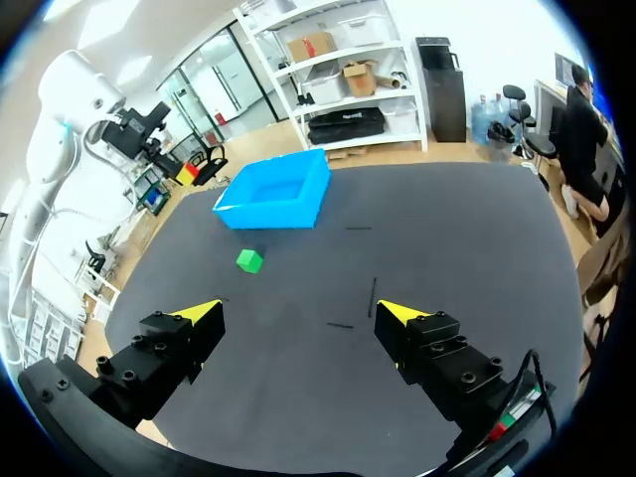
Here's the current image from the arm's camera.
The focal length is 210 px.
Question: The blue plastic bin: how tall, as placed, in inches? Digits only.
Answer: 2.9

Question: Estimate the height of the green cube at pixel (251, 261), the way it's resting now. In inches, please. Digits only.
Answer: 1.1

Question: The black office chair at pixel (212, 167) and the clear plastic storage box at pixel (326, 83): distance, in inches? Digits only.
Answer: 57.4

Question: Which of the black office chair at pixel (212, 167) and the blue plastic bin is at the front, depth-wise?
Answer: blue plastic bin

